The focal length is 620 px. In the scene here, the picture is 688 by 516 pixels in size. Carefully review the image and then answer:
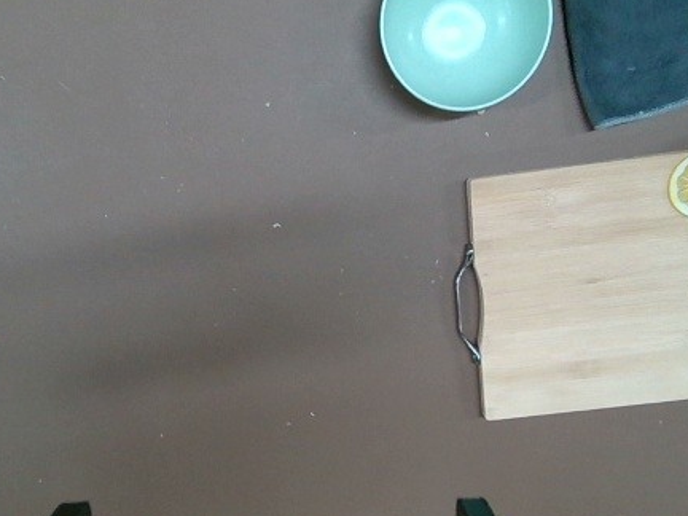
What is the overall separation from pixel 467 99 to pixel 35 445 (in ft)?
1.760

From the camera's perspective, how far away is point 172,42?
1.751ft

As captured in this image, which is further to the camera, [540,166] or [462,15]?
[540,166]

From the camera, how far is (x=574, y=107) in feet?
1.813

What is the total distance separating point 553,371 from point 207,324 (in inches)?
13.15

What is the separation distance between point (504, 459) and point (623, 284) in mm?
208

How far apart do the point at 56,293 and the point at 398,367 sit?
338 mm

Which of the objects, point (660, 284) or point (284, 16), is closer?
point (284, 16)

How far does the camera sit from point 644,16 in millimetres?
534

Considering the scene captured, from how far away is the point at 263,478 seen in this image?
2.047 feet

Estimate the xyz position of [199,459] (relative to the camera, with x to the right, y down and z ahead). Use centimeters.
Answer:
(-14.8, 20.7, 61.9)

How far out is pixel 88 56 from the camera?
53.5cm

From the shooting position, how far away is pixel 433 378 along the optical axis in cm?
60.3

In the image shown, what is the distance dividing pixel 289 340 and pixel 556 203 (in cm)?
27.6

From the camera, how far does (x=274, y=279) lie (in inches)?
22.82

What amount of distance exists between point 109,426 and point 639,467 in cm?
54.0

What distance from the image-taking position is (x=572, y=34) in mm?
535

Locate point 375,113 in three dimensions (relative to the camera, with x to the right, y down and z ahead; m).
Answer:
(0.027, -0.126, 0.550)

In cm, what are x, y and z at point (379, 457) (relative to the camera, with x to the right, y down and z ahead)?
(3.6, 20.4, 62.0)

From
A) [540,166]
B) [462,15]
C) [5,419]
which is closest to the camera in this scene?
[462,15]

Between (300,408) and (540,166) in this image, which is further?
(300,408)

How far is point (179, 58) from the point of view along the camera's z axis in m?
0.537

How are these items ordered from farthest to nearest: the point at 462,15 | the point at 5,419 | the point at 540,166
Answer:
the point at 5,419 → the point at 540,166 → the point at 462,15
